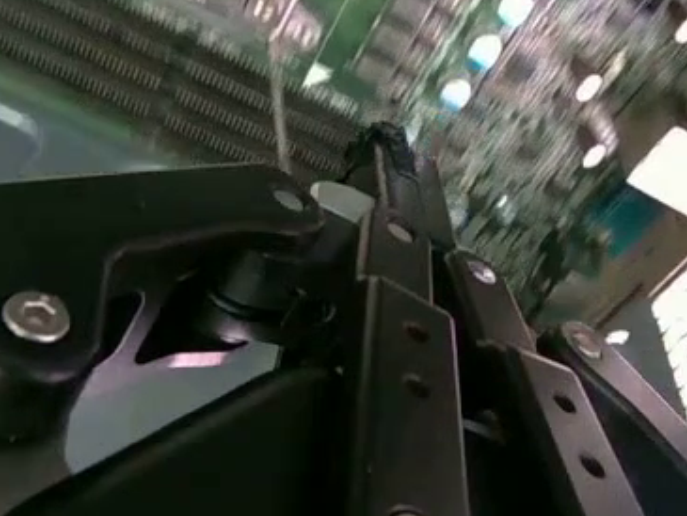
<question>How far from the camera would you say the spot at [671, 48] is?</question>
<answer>Close to 7.9 in.</answer>
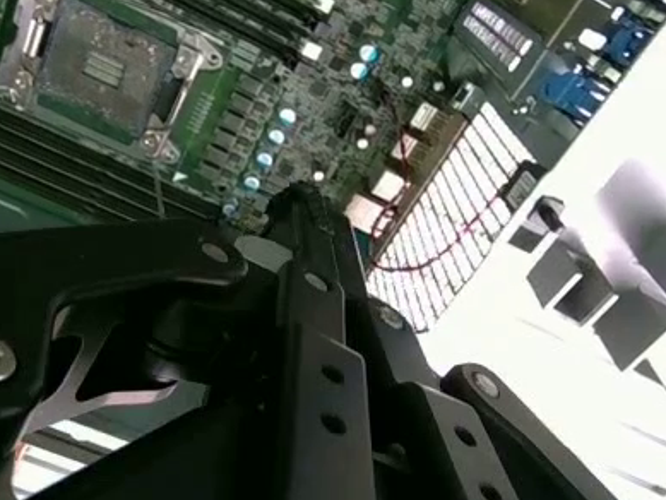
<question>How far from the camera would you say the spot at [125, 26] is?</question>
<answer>Close to 12.6 in.</answer>
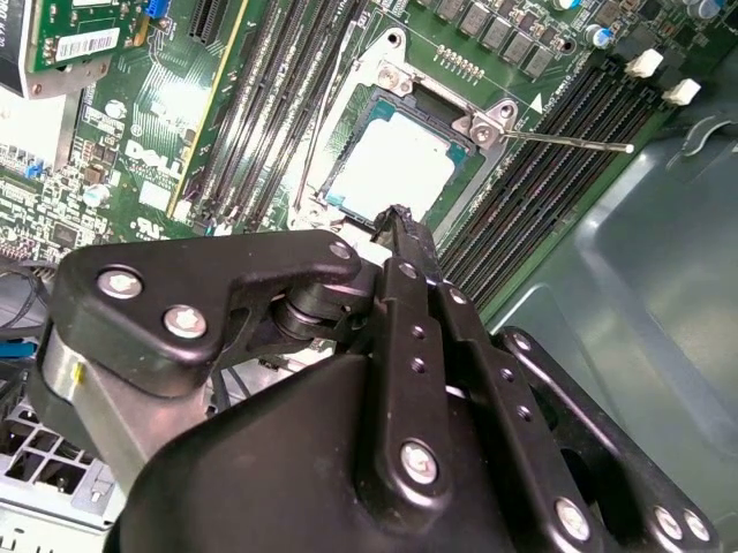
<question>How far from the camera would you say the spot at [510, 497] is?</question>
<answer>Close to 2.8 in.</answer>
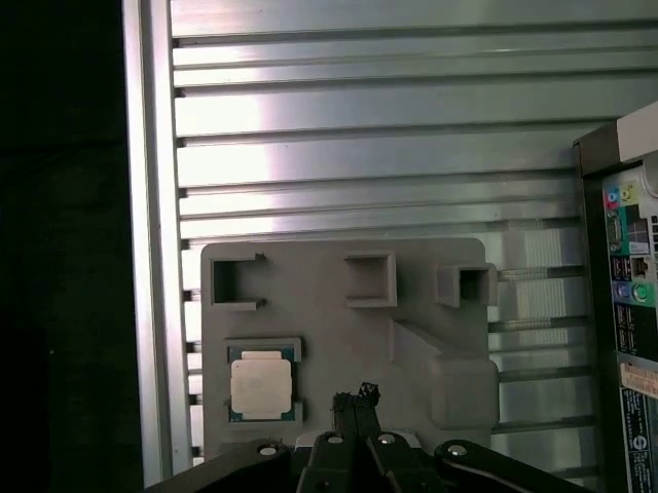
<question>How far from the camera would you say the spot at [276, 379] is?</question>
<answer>Close to 11.5 in.</answer>
